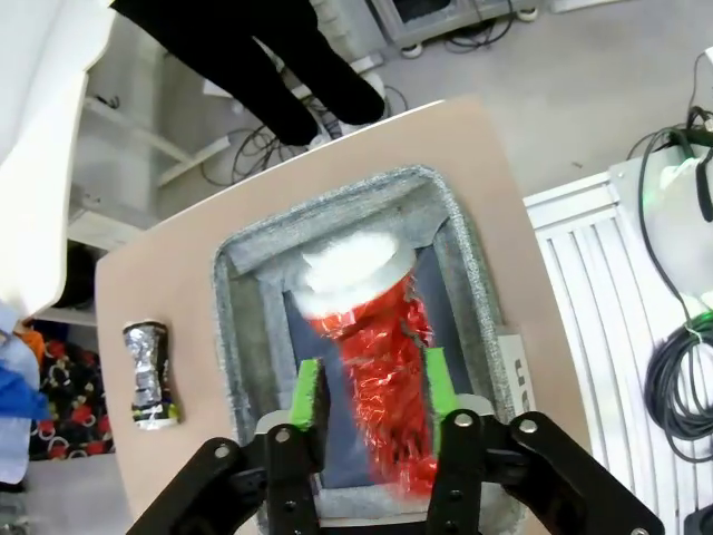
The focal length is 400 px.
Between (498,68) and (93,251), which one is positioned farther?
(93,251)

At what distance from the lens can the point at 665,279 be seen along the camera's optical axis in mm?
366

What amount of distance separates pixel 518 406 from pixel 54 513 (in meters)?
3.21

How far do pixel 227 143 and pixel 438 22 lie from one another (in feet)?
3.24

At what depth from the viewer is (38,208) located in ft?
2.27

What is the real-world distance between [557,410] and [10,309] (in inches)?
35.87

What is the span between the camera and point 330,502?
1.122 feet

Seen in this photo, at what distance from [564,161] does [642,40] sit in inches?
25.76

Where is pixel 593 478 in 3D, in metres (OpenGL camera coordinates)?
(0.057, -0.049, -0.077)

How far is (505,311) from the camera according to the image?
33.4cm

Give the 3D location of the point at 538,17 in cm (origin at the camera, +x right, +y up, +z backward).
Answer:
(69.0, 97.5, -121.0)

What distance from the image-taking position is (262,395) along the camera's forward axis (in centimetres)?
35.9

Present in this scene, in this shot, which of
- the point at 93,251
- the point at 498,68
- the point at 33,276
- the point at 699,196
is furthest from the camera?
the point at 93,251

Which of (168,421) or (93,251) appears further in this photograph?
(93,251)

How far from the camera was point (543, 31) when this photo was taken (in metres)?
1.20

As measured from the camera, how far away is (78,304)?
1.73m

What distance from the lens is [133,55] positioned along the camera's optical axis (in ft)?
5.52

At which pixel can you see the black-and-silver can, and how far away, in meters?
(150, 373), 0.416 meters

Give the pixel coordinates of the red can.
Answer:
[373,380]
